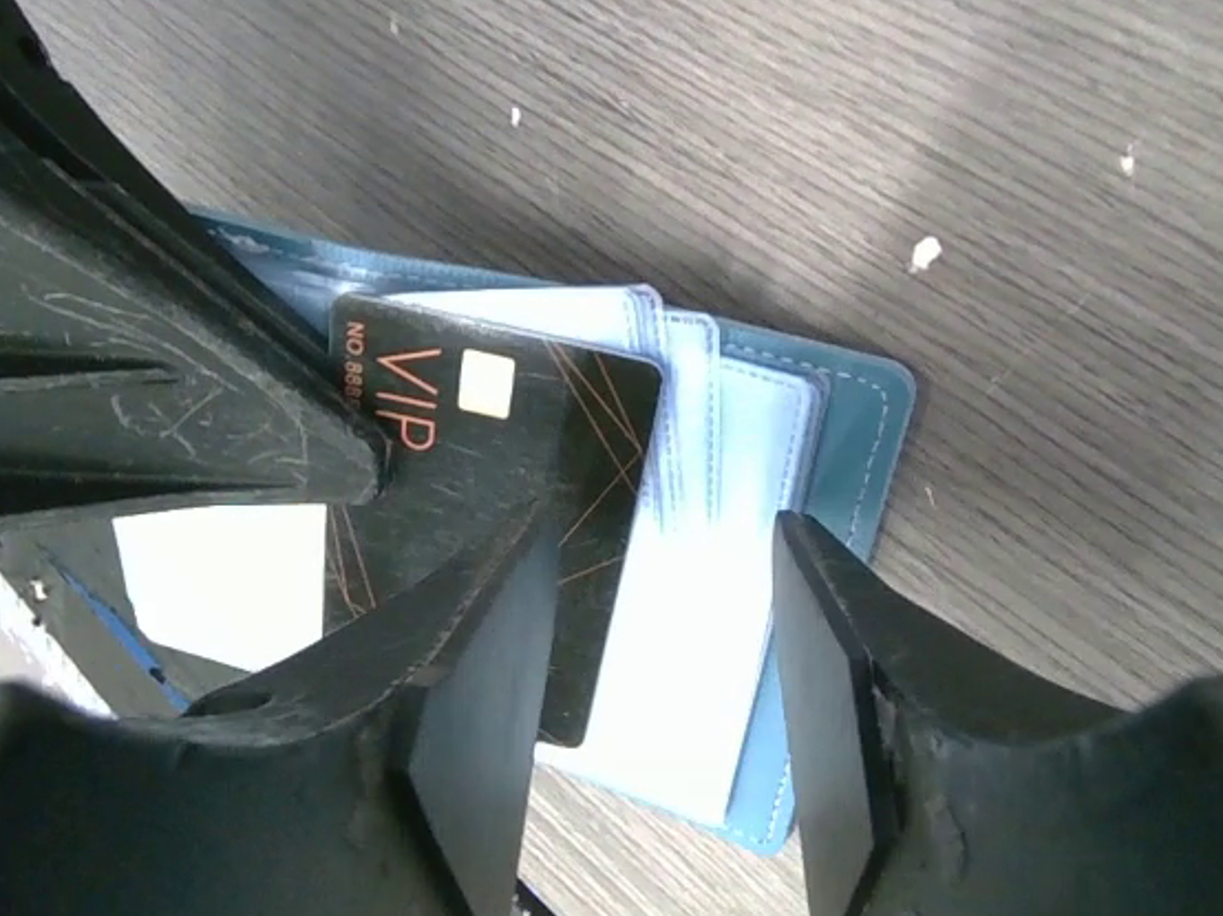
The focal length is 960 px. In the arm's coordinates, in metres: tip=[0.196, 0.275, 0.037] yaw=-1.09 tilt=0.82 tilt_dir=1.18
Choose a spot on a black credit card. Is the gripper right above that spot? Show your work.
Black credit card: at (515, 416)
Spot straight below the gripper: (689, 509)
Gap right in the image ≈ -0.023 m
Gap up in the image ≈ 0.016 m
Image right, in the arm's axes = (cos(yaw), sin(yaw)) = (cos(-1.09), sin(-1.09)) = (0.462, -0.887)
Image up, in the arm's axes = (-sin(yaw), cos(yaw)) = (0.887, 0.462)
Move = gap right × image right + gap up × image up = -0.023 × (0.462, -0.887) + 0.016 × (0.887, 0.462) = (0.004, 0.028) m
Goal = tip + move = (0.196, 0.275) + (0.004, 0.028) = (0.200, 0.303) m
Length of the move = √(0.004² + 0.028²) = 0.028 m
Lined up (within 0.02 m)? 0.028 ≥ 0.02, so no
